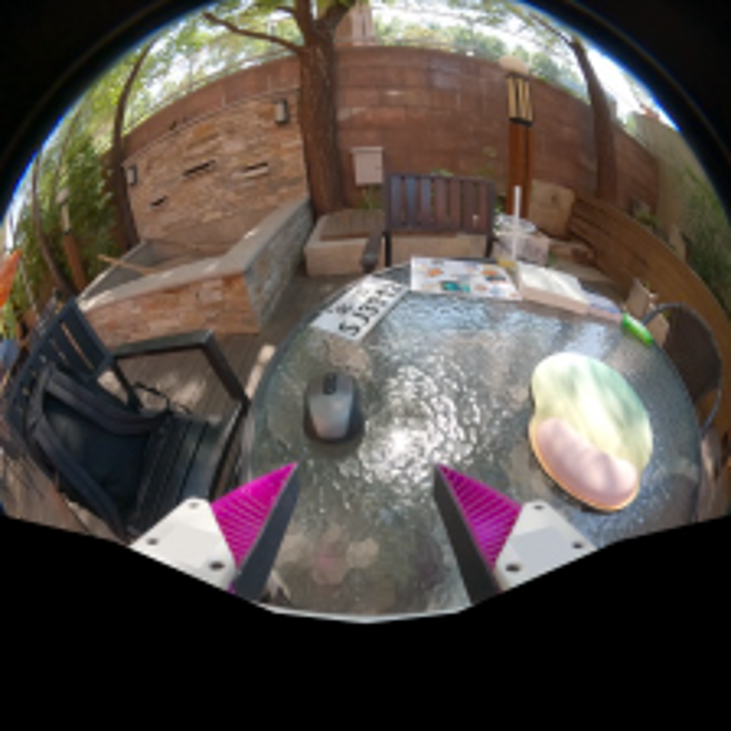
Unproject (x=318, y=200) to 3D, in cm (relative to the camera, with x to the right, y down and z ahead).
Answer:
(-51.2, -175.2, 266.8)

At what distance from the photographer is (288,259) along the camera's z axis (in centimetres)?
212.4

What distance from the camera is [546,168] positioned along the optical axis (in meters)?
2.33

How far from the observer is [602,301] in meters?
0.44

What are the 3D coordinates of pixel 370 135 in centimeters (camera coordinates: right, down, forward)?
(4.8, -253.0, 238.4)

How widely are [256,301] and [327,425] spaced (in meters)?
1.53

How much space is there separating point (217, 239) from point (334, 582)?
378.6 centimetres

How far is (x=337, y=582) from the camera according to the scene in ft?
0.59

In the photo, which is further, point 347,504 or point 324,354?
point 324,354

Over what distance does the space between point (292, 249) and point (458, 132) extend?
2370 mm

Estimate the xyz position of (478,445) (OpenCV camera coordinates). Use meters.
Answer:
(0.115, 0.083, 0.269)

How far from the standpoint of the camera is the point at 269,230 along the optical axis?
1.85 metres

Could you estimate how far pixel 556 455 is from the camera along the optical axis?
0.753 ft

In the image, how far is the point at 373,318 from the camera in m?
0.43

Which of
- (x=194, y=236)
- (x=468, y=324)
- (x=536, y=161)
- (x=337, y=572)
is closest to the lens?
(x=337, y=572)

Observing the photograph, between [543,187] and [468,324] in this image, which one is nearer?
[468,324]

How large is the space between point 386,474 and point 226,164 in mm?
3550

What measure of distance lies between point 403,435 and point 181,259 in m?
3.88

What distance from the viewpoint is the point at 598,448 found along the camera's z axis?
0.23 metres

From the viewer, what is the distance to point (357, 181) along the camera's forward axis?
264.1 cm

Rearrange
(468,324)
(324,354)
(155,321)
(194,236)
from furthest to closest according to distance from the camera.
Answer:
(194,236) → (155,321) → (468,324) → (324,354)

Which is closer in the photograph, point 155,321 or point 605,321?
point 605,321

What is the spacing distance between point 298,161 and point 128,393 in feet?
9.36
